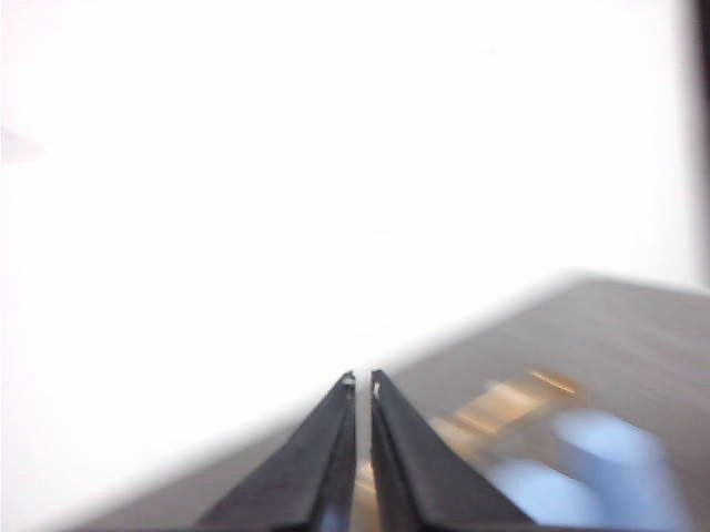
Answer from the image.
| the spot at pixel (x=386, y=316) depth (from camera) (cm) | 91.6 |
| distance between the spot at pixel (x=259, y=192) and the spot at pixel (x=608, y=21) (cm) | 82.6 |
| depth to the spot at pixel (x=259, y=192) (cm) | 73.8 |
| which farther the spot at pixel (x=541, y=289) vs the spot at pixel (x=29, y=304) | spot at pixel (x=541, y=289) |
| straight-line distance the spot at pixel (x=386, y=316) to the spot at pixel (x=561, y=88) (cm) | 58.4 |
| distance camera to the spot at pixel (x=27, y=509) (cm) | 64.6 |
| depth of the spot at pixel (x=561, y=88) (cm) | 101.9 |
